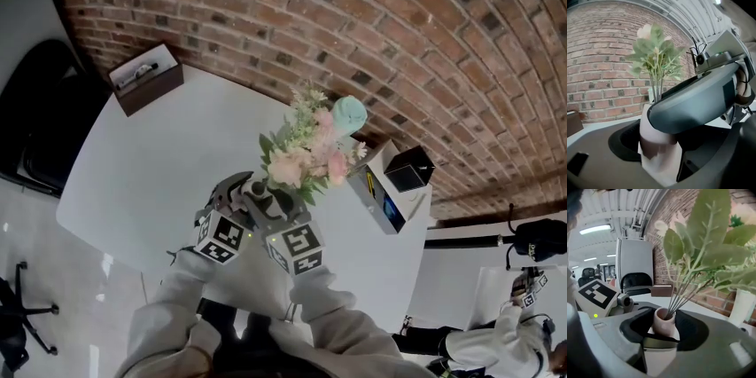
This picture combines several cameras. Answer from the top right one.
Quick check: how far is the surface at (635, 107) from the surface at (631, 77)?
216 mm
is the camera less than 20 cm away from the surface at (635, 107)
No
